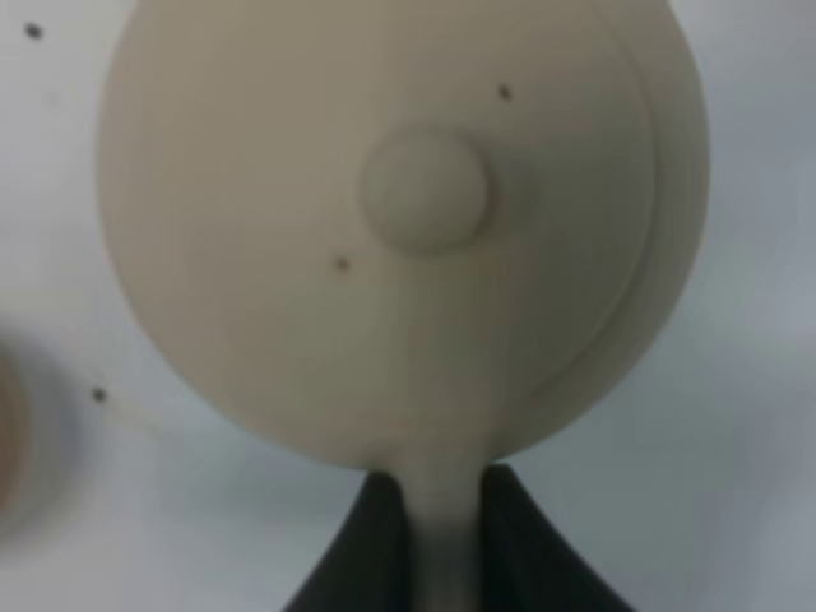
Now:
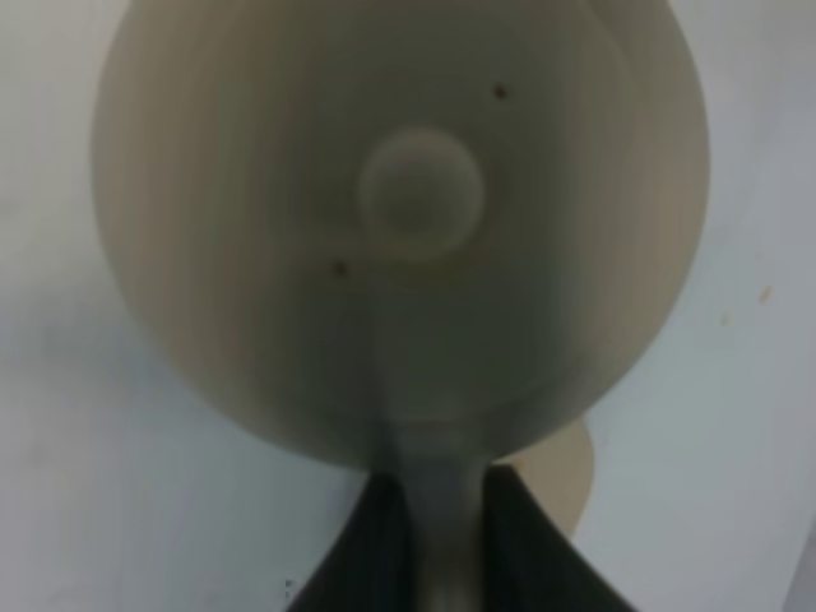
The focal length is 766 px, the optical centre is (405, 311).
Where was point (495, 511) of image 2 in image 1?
on the gripper
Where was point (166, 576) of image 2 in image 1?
out of view
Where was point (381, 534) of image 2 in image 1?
on the gripper
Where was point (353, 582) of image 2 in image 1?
on the gripper
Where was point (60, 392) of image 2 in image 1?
out of view
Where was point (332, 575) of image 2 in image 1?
on the gripper
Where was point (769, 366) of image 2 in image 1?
out of view
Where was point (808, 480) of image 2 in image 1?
out of view
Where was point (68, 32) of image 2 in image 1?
out of view
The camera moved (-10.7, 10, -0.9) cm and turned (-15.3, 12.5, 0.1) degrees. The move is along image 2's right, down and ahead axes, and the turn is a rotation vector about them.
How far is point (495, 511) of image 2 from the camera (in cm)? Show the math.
Match in image 1: it moves with the camera, so can't triangulate
Estimated depth ≈ 9.9 cm
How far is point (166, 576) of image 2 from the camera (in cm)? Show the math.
Match in image 1: out of view, so can't triangulate
Estimated depth ≈ 22.9 cm
